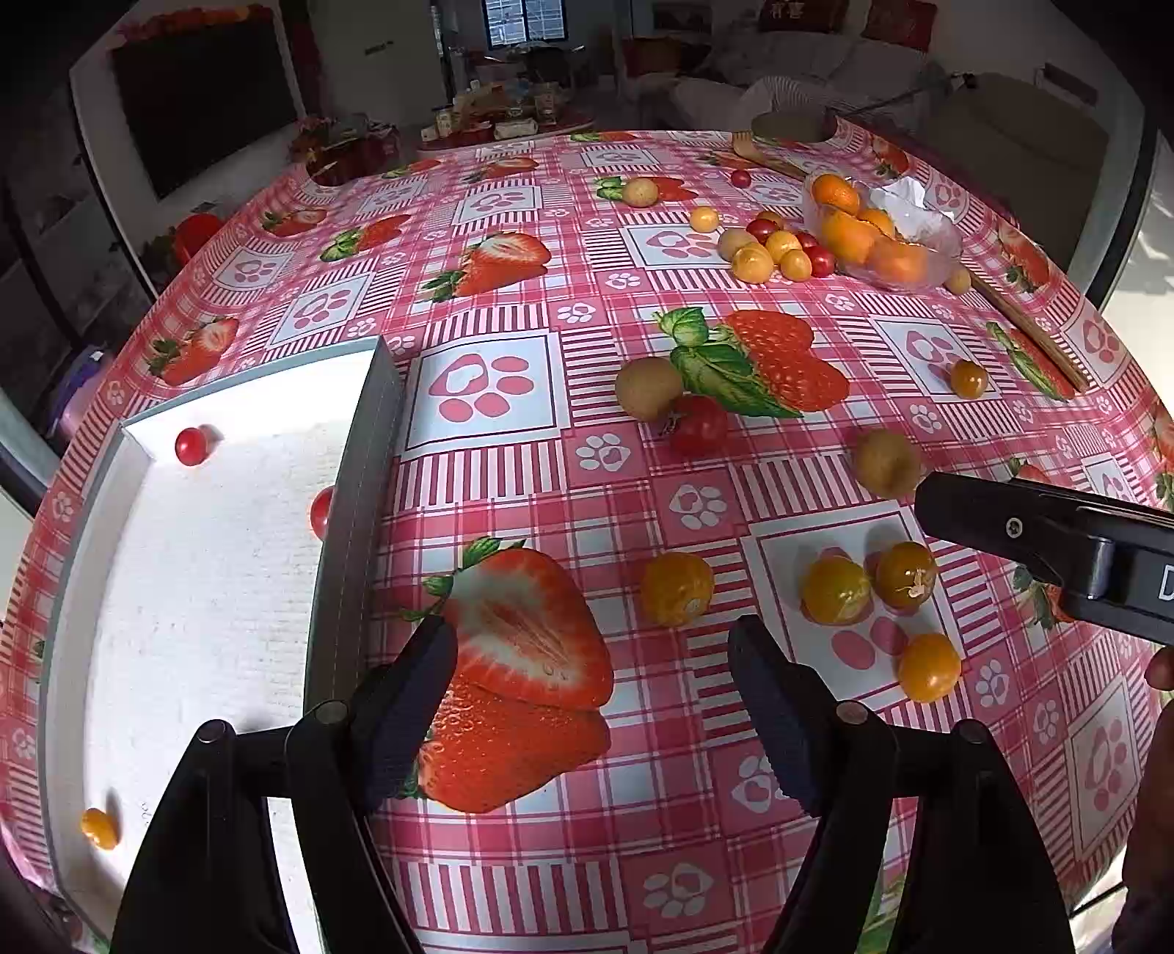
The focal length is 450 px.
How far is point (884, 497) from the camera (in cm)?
14.5
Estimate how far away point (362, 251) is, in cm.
30.3
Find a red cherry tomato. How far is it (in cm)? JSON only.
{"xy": [698, 422], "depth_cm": 15.1}
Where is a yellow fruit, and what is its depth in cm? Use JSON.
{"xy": [931, 667], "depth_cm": 10.2}
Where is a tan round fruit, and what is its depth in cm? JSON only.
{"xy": [650, 385], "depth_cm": 15.9}
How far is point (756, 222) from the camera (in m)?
0.247
